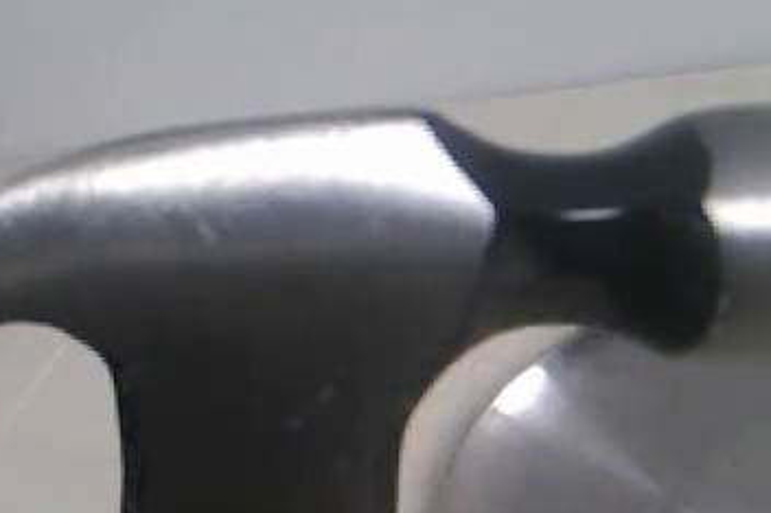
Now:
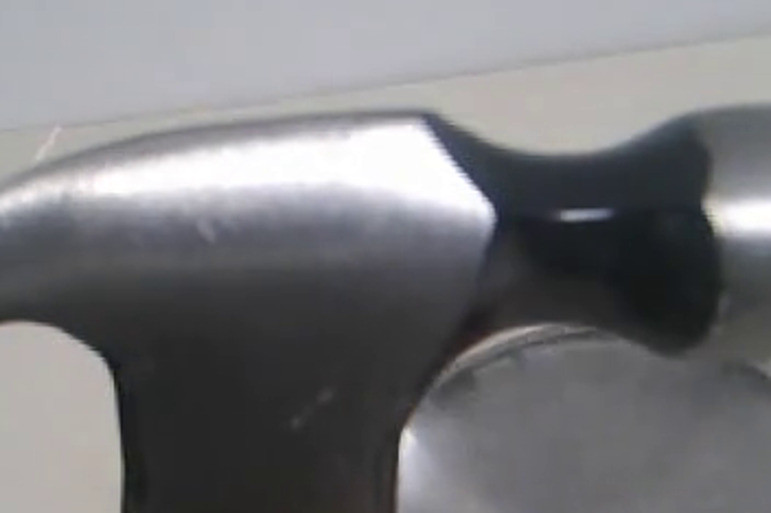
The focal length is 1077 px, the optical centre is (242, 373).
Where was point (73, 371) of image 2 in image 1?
hidden
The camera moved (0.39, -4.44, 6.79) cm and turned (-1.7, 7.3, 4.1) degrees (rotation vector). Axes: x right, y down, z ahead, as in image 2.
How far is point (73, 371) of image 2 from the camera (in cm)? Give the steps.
In image 1: hidden, so can't triangulate
Estimated depth ≈ 68.2 cm
